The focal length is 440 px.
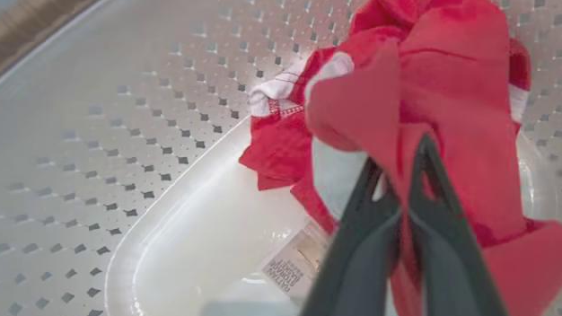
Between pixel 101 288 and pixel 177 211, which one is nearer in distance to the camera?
pixel 101 288

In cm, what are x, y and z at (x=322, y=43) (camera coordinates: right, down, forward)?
(2.1, -5.9, 22.7)

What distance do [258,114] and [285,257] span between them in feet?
0.302

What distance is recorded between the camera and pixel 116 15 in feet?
0.505

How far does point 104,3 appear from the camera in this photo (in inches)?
5.84

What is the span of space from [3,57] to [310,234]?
0.584ft

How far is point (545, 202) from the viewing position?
255mm

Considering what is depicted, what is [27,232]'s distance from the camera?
0.618ft

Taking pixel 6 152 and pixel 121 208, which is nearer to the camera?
pixel 6 152

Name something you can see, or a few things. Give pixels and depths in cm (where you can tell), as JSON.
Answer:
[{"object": "basket", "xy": [84, 108], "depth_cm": 17.0}, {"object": "red clothing", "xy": [445, 73]}, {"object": "sticker", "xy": [291, 266], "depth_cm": 27.7}]

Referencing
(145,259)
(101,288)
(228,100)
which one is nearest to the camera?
(228,100)

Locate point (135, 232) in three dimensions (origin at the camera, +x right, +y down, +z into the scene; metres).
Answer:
(-0.072, 0.037, 0.251)

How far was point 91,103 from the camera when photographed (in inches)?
6.72

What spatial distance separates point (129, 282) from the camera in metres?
0.267

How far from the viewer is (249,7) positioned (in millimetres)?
183

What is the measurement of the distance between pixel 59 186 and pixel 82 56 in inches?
2.20

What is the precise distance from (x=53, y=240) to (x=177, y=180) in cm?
6.3

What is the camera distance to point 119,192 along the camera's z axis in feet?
0.716
